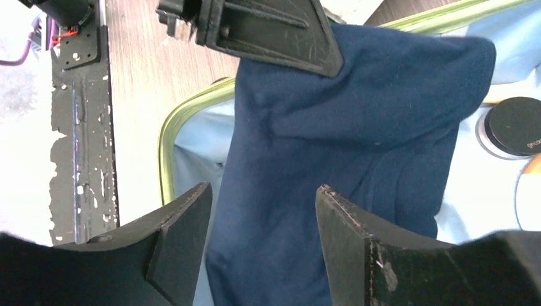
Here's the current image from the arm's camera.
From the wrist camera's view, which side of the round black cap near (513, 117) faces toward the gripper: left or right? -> left
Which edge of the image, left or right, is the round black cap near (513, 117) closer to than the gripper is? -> right
